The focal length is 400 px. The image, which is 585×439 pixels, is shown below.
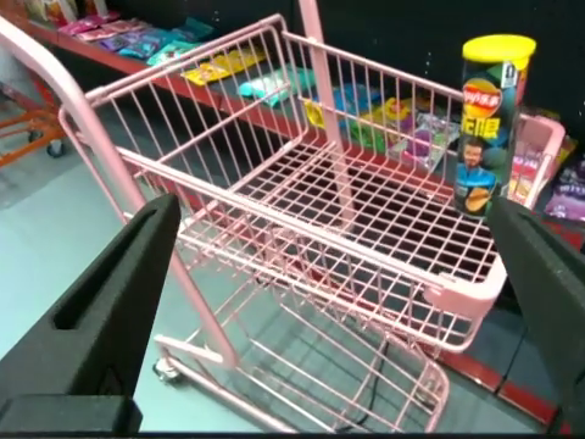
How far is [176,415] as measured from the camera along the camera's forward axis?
903 millimetres

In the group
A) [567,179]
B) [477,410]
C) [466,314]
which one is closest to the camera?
[466,314]

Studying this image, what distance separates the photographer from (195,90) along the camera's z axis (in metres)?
1.058

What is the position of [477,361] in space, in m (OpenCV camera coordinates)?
(0.423, 0.325, 0.883)

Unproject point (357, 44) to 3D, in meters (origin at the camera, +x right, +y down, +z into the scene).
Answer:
(0.166, -0.440, 1.002)

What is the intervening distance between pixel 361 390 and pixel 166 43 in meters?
1.130

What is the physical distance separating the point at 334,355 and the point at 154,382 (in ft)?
1.448

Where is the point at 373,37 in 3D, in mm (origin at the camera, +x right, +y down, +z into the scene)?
(199, -443, 965)

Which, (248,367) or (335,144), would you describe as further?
(248,367)

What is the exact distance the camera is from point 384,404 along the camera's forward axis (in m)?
0.885

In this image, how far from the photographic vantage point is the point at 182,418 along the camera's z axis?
896 millimetres

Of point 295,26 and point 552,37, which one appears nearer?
point 552,37

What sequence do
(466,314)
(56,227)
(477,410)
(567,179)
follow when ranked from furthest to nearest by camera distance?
(56,227)
(477,410)
(567,179)
(466,314)

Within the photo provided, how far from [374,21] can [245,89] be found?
34.8 centimetres

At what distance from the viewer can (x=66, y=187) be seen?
159.8 centimetres

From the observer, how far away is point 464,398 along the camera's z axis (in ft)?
3.005

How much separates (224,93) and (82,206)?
33.03 inches

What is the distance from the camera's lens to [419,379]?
0.841 meters

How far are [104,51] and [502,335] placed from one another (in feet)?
4.591

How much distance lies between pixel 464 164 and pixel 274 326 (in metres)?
0.720

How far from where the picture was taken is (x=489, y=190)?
1.554 feet

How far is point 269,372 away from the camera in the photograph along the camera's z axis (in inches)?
37.80
